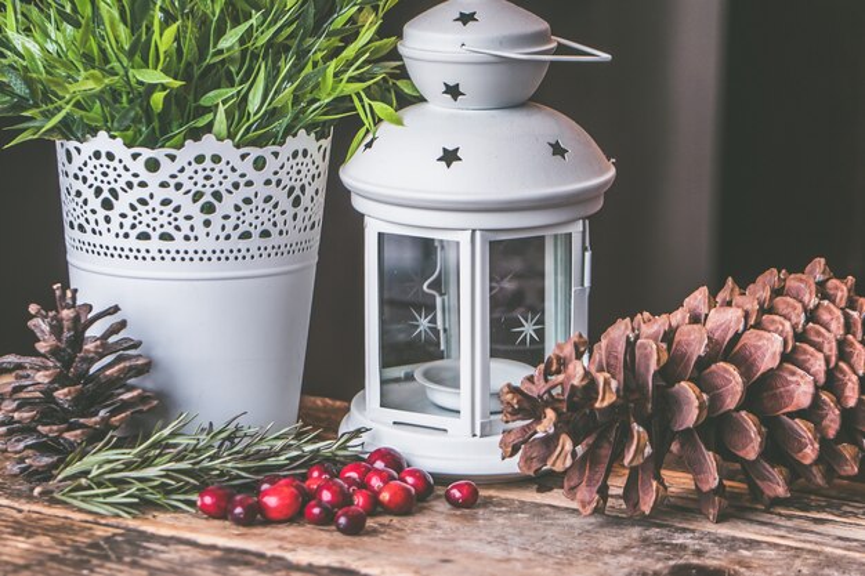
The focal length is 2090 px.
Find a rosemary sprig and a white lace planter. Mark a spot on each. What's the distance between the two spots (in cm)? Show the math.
Rosemary sprig: pixel (187, 464), depth ~ 87.2 cm
White lace planter: pixel (202, 263), depth ~ 91.5 cm
Gap in the image plane ~ 8.5 cm
Depth gap = 91.5 - 87.2 = 4.3 cm
Straight-line distance = sqrt(gap in the image plane**2 + depth gap**2) = sqrt(8.5**2 + 4.3**2) = 9.5 cm
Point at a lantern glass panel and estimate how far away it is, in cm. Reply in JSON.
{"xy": [419, 323], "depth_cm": 92.2}
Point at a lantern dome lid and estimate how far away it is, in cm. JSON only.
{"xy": [478, 169], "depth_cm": 88.3}
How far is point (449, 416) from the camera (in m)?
0.917
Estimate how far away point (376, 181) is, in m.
0.899
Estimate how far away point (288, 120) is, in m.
0.906
